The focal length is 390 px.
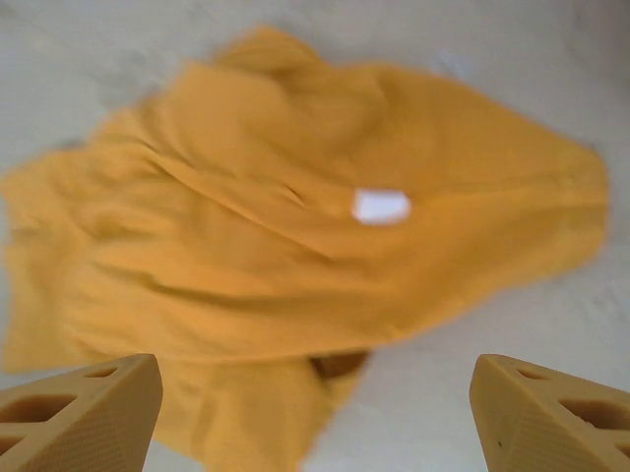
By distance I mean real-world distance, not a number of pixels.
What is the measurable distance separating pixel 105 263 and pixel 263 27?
0.690ft

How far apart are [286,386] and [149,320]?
92mm

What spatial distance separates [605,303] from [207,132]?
10.21 inches

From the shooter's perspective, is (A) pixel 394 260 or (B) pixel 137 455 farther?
(A) pixel 394 260

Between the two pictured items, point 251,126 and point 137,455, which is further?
point 251,126

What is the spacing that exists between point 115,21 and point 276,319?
31.3cm

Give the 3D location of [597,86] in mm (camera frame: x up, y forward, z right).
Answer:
(89, 231, 171)

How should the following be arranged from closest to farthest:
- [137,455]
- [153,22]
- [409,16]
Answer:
[137,455], [409,16], [153,22]

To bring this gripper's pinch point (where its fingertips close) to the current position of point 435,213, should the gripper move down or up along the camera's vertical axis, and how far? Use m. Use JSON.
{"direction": "up", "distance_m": 0.046}

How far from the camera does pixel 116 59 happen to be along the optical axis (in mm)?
340

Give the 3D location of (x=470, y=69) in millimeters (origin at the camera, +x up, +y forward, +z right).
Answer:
(108, 254, 104)

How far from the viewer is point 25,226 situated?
328mm

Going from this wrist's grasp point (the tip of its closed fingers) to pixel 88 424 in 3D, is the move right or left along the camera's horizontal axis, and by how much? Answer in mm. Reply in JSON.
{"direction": "left", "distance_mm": 40}

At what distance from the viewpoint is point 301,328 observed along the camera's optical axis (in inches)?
8.56

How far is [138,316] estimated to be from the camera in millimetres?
236

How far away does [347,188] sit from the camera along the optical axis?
23.9 cm

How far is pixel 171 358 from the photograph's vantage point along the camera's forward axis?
226 mm

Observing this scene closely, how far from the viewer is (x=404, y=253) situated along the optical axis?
232 millimetres

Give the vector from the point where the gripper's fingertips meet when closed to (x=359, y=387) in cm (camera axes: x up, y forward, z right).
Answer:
(-6.5, 15.5, 3.0)

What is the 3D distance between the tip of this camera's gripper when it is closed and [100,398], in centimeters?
4.6

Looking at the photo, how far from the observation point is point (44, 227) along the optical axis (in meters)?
0.318

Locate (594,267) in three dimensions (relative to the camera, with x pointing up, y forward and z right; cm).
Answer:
(-2.0, 22.1, 16.1)

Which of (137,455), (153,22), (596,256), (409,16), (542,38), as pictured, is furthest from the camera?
(153,22)

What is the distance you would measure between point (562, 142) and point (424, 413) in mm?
183

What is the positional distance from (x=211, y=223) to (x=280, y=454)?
13.7 cm

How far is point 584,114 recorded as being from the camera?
0.759 ft

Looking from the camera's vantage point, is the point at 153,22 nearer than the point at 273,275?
No
